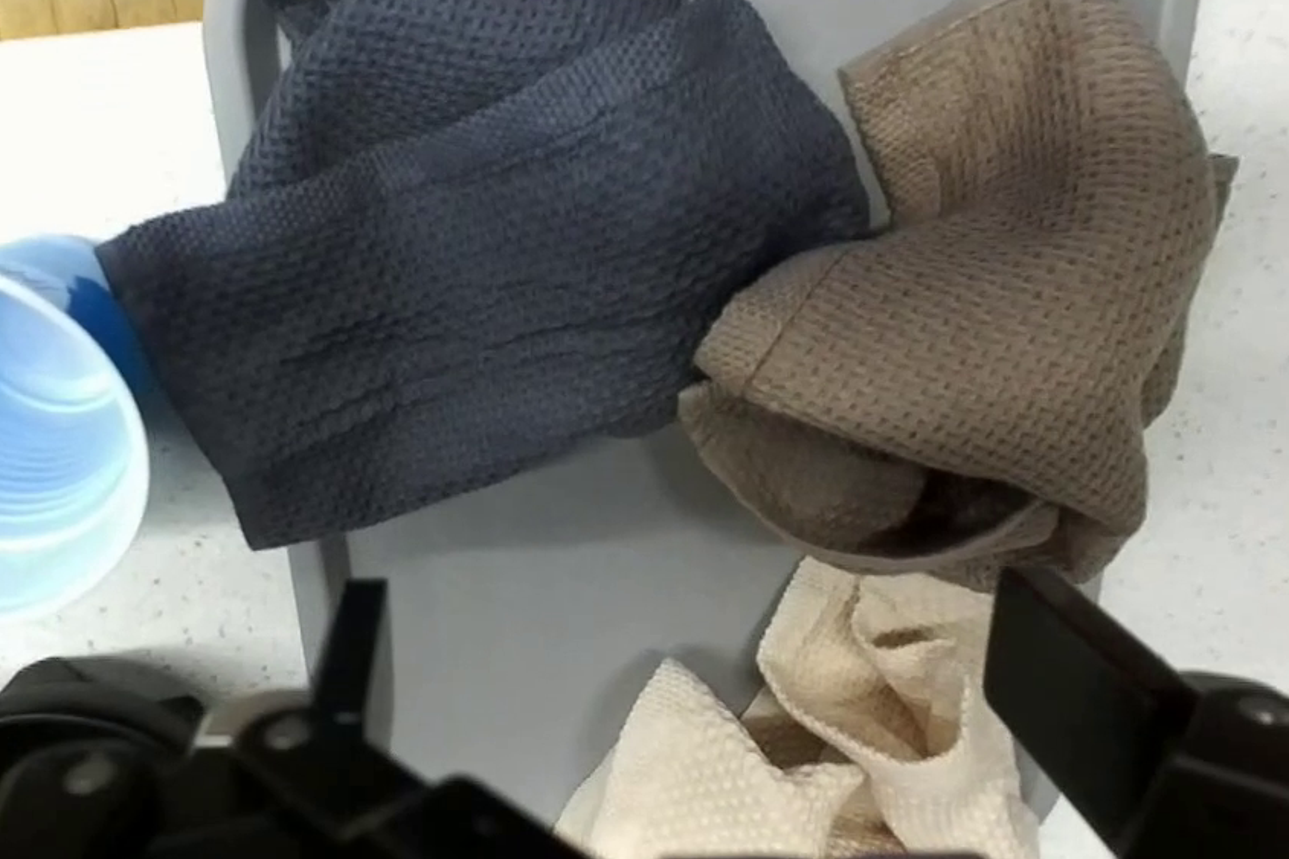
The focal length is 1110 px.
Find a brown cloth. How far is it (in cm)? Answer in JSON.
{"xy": [941, 357], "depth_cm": 30.0}
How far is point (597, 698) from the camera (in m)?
0.44
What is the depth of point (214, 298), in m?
0.33
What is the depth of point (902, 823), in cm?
40.2
